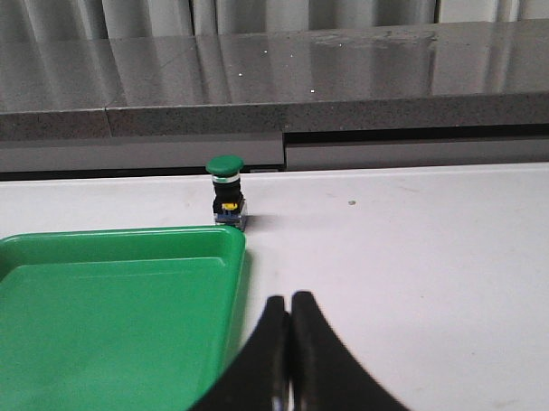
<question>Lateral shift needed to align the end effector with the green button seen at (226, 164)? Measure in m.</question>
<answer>About 0.066 m left, I think.</answer>
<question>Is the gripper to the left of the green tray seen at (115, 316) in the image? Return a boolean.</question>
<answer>false</answer>
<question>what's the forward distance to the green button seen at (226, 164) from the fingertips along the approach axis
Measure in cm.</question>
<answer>33.8 cm in the pointing direction.</answer>
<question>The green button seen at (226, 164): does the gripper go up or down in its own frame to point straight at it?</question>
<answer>Shift down.</answer>
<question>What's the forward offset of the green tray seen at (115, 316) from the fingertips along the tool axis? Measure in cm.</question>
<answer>Approximately 21.8 cm.</answer>
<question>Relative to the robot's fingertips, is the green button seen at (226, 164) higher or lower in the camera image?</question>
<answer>The green button seen at (226, 164) is higher in the camera image.</answer>
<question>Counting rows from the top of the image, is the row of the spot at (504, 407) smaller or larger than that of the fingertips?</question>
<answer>The row number is larger for the spot at (504, 407).</answer>
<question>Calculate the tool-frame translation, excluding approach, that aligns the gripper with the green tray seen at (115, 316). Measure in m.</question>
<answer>It's 0.147 m left and 0.146 m down in the gripper's frame.</answer>
